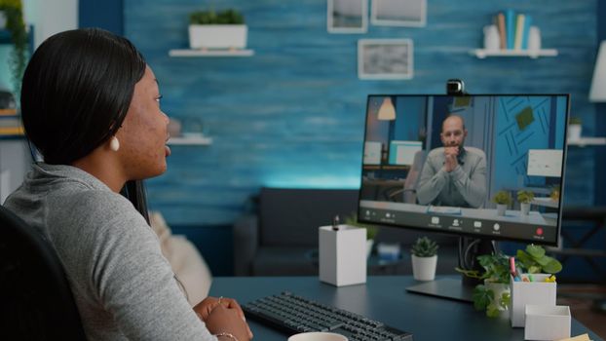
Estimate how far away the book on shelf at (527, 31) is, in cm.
516.4
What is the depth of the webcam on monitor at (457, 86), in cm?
203.9
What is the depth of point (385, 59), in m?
5.31
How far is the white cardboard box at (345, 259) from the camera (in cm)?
210.0
